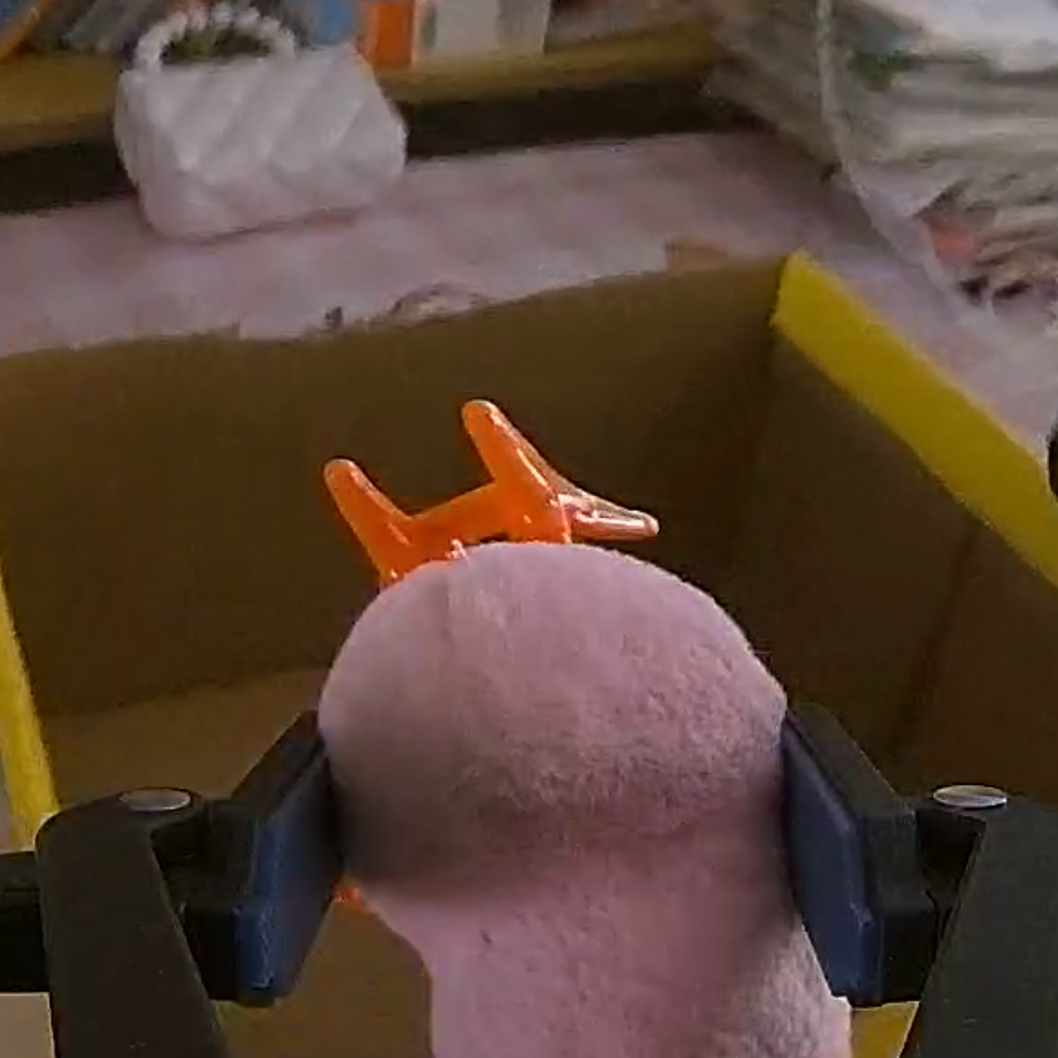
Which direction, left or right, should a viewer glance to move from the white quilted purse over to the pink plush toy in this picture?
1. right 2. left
1
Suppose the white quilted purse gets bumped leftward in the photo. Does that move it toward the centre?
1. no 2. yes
1
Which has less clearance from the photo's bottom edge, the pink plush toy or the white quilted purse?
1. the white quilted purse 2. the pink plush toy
2
